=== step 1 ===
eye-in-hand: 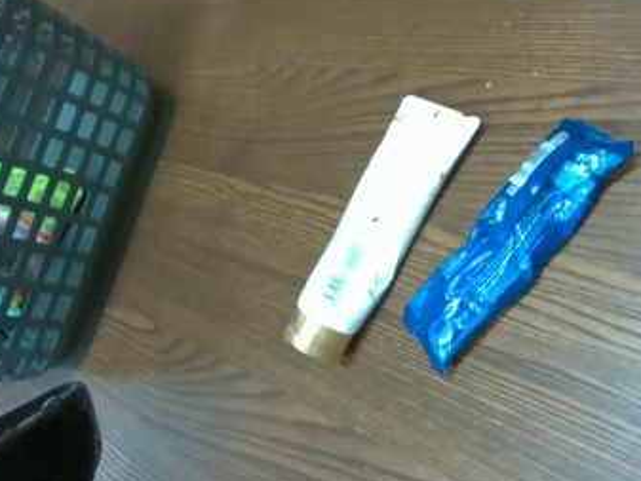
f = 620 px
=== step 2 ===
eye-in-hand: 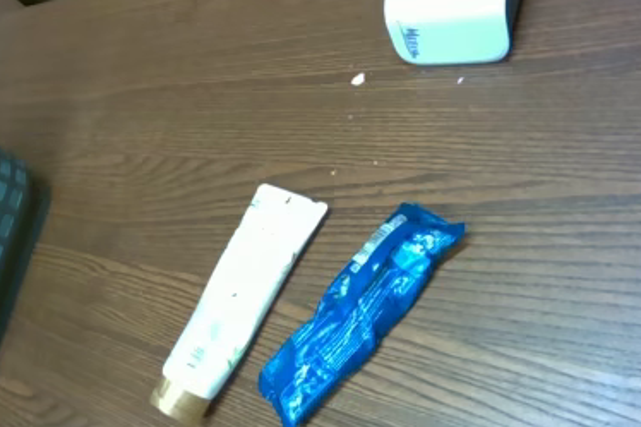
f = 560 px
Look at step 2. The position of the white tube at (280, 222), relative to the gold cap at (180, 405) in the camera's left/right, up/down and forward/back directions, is 8 cm to the right, 15 cm up and 2 cm forward.
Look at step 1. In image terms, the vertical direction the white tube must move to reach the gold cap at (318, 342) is down.
